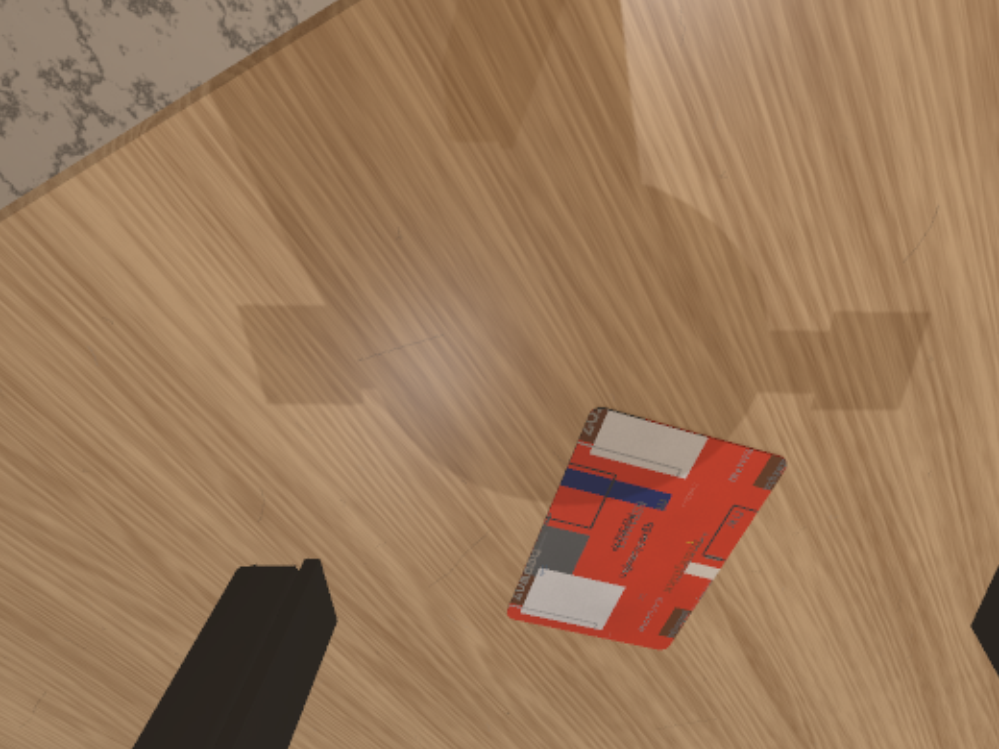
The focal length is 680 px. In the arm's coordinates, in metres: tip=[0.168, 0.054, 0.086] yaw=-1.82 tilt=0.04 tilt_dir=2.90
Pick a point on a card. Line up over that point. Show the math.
Card: pixel (640, 529)
Where the gripper would land: (634, 345)
Offset right in the image: about 0.005 m
Offset up in the image: about -0.060 m
Image right, in the arm's axes = (cos(yaw), sin(yaw)) = (cos(-1.82), sin(-1.82)) = (-0.247, -0.969)
Image up, in the arm's axes = (-sin(yaw), cos(yaw)) = (0.969, -0.247)
Move = offset right * image right + offset up * image up = 0.005 * (-0.247, -0.969) + (-0.060) * (0.969, -0.247) = (-0.059, 0.010) m
Goal = tip + move = (0.168, 0.054) + (-0.059, 0.010) = (0.109, 0.064) m
Length of the move = sqrt((-0.059)^2 + 0.010^2) = 0.060 m
Lined up before the move (within 0.02 m)? 0.060 >= 0.02, so no
